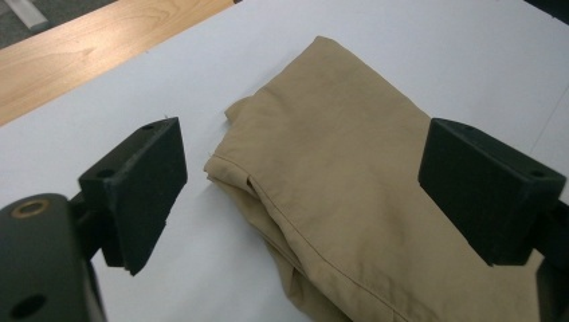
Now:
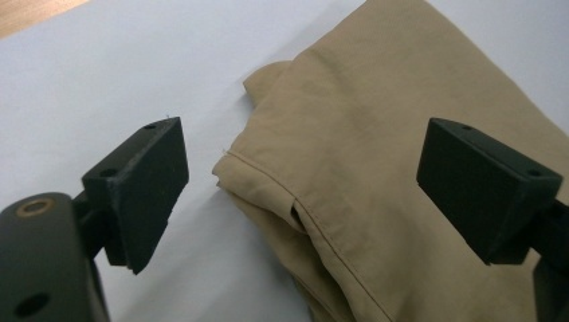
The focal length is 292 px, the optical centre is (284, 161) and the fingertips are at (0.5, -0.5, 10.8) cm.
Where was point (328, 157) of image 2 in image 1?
[273, 153]
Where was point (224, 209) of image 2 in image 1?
[213, 197]
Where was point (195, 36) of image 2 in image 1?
[192, 82]
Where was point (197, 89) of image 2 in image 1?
[195, 118]
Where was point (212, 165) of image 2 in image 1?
[203, 165]
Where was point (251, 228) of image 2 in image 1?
[232, 209]
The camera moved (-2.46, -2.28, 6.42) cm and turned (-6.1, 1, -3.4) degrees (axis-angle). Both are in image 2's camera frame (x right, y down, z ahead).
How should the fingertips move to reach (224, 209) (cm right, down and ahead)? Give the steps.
Match in image 1: (213, 197)
Lens distortion: small
With the camera's turn undone = (213, 197) rotated by (6.1, -1, 3.4) degrees = (207, 161)
Shift in y = 161 - 209 = -48 px
Pixels from centre = 161 - 161 = 0 px
Depth = (focal length · move down - pixels from centre · move ahead) / shift = (292 · (-2.28) - 0 · 6.42) / (-48) = (-665.76 - 0) / (-48) = -665.76 / (-48) = 13.9 cm
Right of the camera = (x - centre x) · depth / focal length = (224 - 284) · 13.9 / 292 = -2.9 cm
Down from the camera = (y - centre y) · depth / focal length = (209 - 161) · 13.9 / 292 = 2.3 cm
Offset = (right, down, depth) - fingertips = (-2.9, 2.3, 13.9) - (0.5, -0.5, 10.8) = (-3.4, 2.8, 3.1) cm
Would closing now pinch that exact spot? no
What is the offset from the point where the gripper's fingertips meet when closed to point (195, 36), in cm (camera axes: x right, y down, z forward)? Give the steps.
Match in image 1: (192, 82)
Lens distortion: small
With the camera's turn undone = (192, 82) rotated by (6.1, -1, 3.4) degrees = (189, 41)
Shift in x = 189 - 195 = -6 px, too small to triangulate
Depth by eye ≈ 16.9 cm
Right of the camera = (x - centre x) · depth / focal length = (195 - 284) · 16.9 / 292 = -5.2 cm
Down from the camera = (y - centre y) · depth / focal length = (36 - 161) · 16.9 / 292 = -7.2 cm
Offset = (right, down, depth) - fingertips = (-5.2, -7.2, 16.9) - (0.5, -0.5, 10.8) = (-5.7, -6.7, 6.1) cm
Would closing now pinch that exact spot? no
